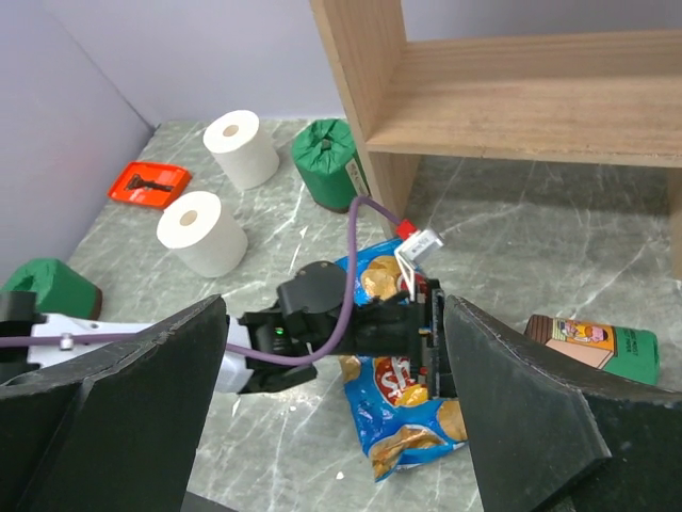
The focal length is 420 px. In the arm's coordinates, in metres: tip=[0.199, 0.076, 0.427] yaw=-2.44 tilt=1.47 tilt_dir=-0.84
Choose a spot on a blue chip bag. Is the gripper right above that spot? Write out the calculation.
Blue chip bag: at (406, 431)
Going straight down, the gripper lands at: (444, 464)
Offset right in the picture: about -0.035 m
Offset up in the picture: about 0.030 m
Picture right, in the arm's axes = (cos(yaw), sin(yaw)) = (cos(-2.44), sin(-2.44)) = (-0.764, -0.645)
Picture up, in the arm's axes = (-sin(yaw), cos(yaw)) = (0.645, -0.764)
Move = offset right * picture right + offset up * picture up = -0.035 * (-0.764, -0.645) + 0.030 * (0.645, -0.764) = (0.046, 0.000) m
New position = tip + move = (0.199, 0.076) + (0.046, 0.000) = (0.245, 0.076) m
Length of the move = sqrt(0.046^2 + 0.000^2) = 0.046 m
Lined up (within 0.02 m)? 0.046 >= 0.02, so no
